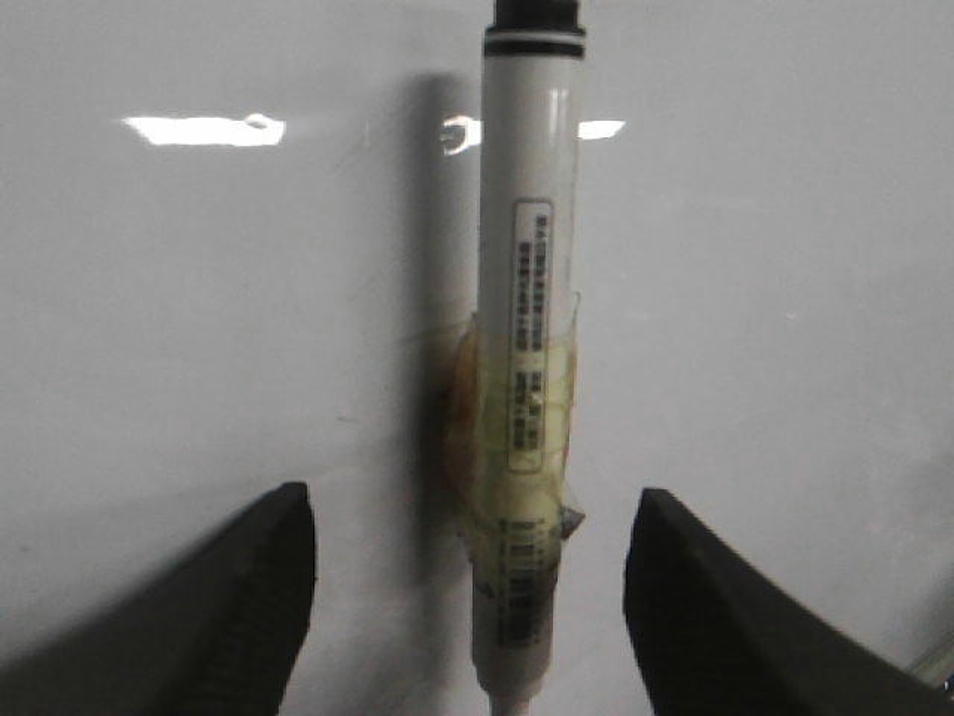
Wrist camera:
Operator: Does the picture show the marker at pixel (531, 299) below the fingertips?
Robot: no
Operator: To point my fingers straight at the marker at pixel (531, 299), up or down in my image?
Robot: up
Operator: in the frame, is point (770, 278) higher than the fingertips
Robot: yes
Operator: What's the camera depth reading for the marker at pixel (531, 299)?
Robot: 10cm
